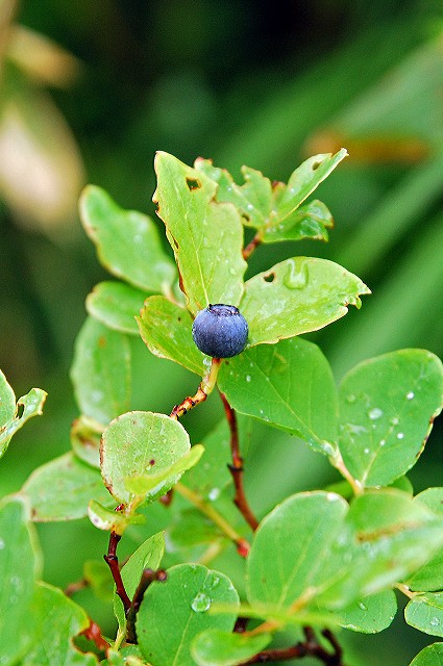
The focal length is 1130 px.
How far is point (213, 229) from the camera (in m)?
0.163
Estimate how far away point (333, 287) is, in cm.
16.1
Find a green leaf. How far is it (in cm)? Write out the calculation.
Location: (199, 233)
Edges: (168, 154), (230, 304)
Span in the image = √((230 - 168)² + (304 - 154)²) = 162 px
Real span ≈ 2.3 cm
Depth = focal length · real span / span in the image = 1130 · 2.3 / 162 = 16.0 cm
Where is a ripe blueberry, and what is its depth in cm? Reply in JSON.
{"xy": [220, 331], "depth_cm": 15.5}
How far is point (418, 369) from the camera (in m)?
0.174
